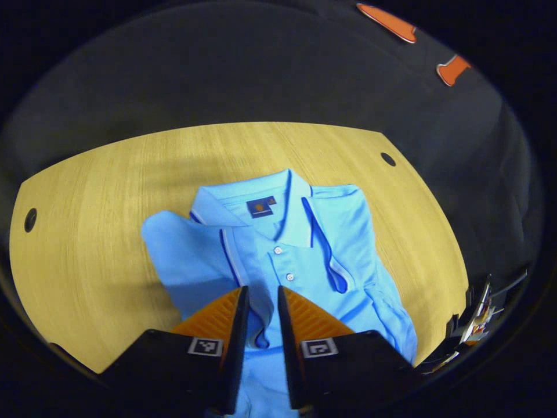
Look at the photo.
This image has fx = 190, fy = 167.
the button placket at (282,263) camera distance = 20.7 cm.
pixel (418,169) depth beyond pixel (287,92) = 27.1 cm.
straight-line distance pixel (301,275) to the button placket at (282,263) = 2.9 cm.
